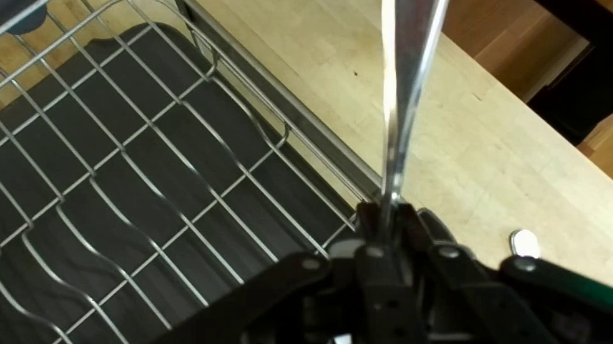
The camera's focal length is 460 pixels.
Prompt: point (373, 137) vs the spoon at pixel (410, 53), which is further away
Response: Point (373, 137)

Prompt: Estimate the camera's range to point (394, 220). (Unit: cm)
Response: ~15.8 cm

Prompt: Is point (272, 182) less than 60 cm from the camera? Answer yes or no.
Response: Yes

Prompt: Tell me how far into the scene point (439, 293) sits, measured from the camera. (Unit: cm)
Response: ~11.5 cm

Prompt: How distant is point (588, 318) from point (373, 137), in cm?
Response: ~33.4 cm

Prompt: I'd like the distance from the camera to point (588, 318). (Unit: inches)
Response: ~4.1 in

